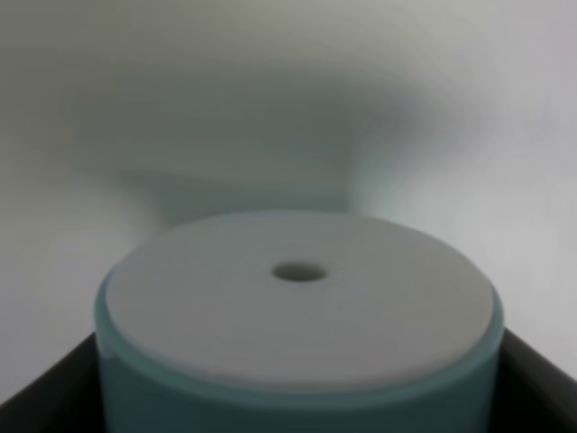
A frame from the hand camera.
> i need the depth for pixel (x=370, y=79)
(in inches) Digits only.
6.2
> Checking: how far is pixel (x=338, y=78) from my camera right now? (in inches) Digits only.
6.2
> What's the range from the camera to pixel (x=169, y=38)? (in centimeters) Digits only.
15.8
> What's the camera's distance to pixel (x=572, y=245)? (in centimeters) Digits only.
16.8
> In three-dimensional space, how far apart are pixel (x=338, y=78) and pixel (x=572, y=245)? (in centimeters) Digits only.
8.8
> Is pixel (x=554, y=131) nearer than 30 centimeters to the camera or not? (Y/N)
Y
